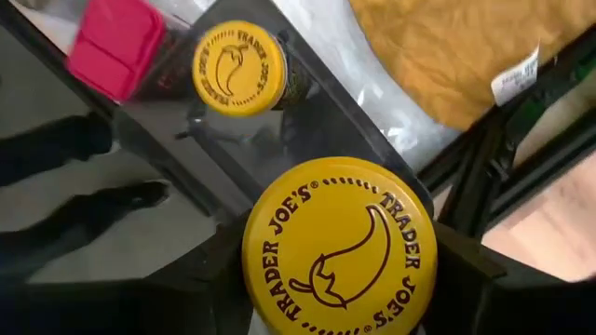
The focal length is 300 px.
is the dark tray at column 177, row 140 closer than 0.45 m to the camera Yes
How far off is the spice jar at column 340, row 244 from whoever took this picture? 0.075 m
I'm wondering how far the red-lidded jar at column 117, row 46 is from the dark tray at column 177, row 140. 0.104 m
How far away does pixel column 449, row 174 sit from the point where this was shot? 0.262 m
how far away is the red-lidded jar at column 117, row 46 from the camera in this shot 0.191 m
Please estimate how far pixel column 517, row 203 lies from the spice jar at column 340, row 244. 0.259 m
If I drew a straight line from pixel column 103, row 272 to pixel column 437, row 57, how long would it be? 1.457 m
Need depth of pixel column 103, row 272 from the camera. 1.238 m
